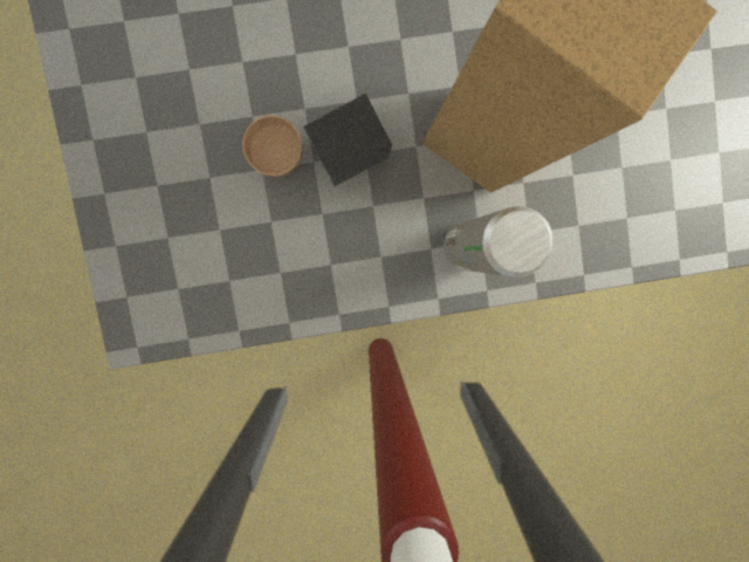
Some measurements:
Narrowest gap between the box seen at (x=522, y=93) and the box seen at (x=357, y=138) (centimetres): 4
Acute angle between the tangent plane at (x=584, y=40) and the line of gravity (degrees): 90
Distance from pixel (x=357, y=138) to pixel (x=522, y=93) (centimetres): 16
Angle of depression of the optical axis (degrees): 85
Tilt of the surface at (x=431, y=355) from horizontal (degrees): 0
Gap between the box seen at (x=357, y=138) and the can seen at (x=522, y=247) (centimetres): 10
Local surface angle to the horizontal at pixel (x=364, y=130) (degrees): 0
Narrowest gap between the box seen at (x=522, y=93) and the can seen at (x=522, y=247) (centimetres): 4
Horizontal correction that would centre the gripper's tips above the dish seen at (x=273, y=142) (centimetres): 19
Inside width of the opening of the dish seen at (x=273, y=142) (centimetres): 6
